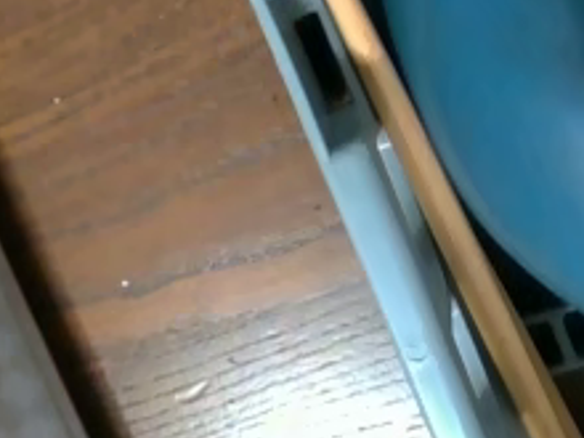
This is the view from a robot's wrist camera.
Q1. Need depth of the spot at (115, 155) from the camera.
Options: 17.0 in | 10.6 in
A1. 10.6 in

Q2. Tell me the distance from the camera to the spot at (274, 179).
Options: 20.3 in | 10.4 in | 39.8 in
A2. 10.4 in

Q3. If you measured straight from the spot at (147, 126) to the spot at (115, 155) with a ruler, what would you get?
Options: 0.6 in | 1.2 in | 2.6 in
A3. 0.6 in

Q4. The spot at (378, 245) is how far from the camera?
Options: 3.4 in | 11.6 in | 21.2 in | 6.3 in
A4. 6.3 in

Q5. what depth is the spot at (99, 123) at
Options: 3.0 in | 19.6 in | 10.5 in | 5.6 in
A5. 10.5 in

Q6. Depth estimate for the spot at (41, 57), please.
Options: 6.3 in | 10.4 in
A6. 10.4 in

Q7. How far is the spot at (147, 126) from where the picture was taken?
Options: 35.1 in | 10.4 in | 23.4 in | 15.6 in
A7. 10.4 in

